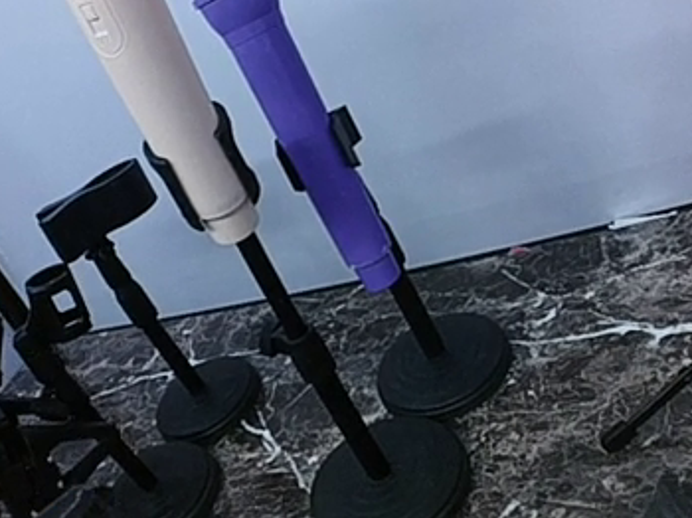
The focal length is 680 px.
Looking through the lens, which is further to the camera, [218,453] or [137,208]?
[218,453]

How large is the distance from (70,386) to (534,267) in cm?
39.7

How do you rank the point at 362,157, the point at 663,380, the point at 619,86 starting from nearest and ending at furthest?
the point at 663,380, the point at 619,86, the point at 362,157

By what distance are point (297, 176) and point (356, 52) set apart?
8.98 inches

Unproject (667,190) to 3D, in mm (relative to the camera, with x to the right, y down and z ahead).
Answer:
(292, -58, 567)

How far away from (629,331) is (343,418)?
8.68 inches

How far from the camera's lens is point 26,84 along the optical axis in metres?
0.698

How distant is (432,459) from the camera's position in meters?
0.437

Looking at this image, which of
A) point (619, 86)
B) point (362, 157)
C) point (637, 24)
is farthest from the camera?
point (362, 157)

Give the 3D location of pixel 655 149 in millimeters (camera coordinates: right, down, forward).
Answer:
(273, -93, 548)

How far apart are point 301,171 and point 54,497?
287 millimetres

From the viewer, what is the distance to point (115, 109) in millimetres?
683

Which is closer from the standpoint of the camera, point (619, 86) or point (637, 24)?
point (637, 24)

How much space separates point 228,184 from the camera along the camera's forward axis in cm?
28.8

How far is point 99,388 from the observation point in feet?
2.460

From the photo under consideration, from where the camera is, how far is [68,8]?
2.052ft

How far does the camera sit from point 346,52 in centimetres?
57.6

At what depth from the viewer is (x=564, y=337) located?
49.6 centimetres

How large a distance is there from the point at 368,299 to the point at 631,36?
34.5 cm

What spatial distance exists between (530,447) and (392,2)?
36.7cm

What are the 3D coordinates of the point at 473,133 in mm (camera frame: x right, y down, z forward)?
(114, -111, 590)

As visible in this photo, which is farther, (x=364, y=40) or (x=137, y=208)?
(x=364, y=40)

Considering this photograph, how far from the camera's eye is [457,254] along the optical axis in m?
0.673
